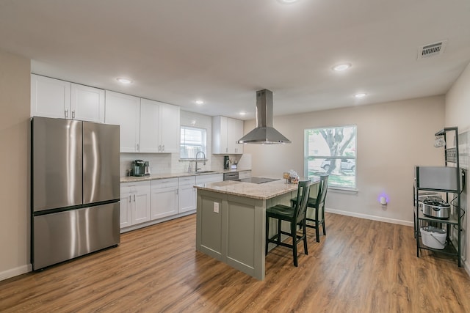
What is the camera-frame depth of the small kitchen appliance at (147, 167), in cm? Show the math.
Edge pixels: (147, 161), (147, 175)
Actual size across the line of sight ≈ 29.6 cm
Size in the image = 175 − 161 = 14 px
Focal length ≈ 220 px
Depth = focal length × actual size ÷ size in the image = 220 × 29.6 ÷ 14 = 465.1 cm
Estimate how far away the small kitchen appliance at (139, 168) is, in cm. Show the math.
Edge pixels: (138, 159), (138, 176)
Actual size across the line of sight ≈ 33.2 cm
Size in the image = 176 − 159 = 17 px
Depth = focal length × actual size ÷ size in the image = 220 × 33.2 ÷ 17 = 429.6 cm
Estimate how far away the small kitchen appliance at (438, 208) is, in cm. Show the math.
Edge pixels: (422, 208), (450, 210)
Actual size across the line of sight ≈ 37.2 cm
Size in the image = √((450 − 422)² + (210 − 208)²) = 28 px
Depth = focal length × actual size ÷ size in the image = 220 × 37.2 ÷ 28 = 292.3 cm
